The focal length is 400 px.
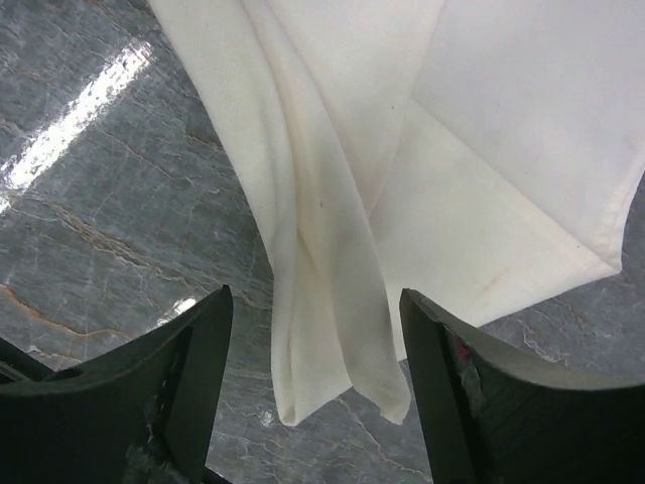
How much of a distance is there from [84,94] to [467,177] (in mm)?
179

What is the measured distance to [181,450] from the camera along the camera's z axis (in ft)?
0.312

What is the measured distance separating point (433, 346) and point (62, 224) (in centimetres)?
15.5

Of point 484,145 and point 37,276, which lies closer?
point 37,276

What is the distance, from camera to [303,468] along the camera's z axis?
22.5 centimetres

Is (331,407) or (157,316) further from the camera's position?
(331,407)

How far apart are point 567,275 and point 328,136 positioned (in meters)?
0.173

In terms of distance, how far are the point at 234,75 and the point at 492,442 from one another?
0.503ft

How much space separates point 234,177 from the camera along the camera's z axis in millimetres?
177

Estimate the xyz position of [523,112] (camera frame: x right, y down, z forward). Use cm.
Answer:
(10.5, -6.8, 20.2)

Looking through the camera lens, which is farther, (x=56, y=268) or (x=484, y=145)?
(x=484, y=145)

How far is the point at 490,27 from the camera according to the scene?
18.7cm

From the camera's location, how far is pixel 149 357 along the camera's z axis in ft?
0.275

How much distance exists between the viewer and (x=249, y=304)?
193mm

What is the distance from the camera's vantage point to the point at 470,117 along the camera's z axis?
0.196 metres

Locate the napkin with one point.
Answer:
[333,304]

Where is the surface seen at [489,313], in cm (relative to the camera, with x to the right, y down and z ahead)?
(9.7, 4.0, 22.7)

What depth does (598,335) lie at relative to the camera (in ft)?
0.834
